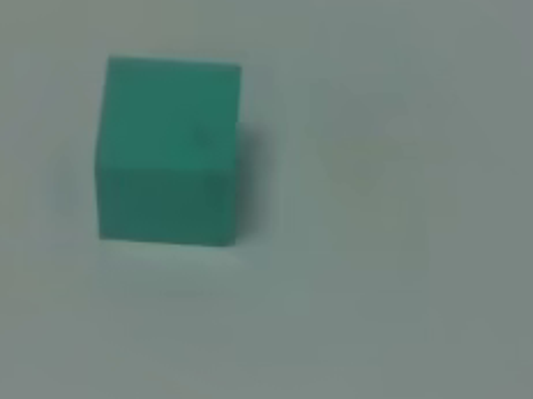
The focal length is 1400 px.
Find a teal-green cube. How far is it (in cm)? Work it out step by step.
Location: (171, 111)
Opposite edges: (163, 240), (174, 61)
Size in pixels = sqrt((174 - 163)^2 + (240 - 61)^2) = 179 px
True size ≈ 5.4 cm
Depth = focal length * true size / size in pixels = 1400 * 5.4 / 179 = 42.2 cm
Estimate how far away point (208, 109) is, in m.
0.41
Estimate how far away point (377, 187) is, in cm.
44.0
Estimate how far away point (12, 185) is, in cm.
43.1
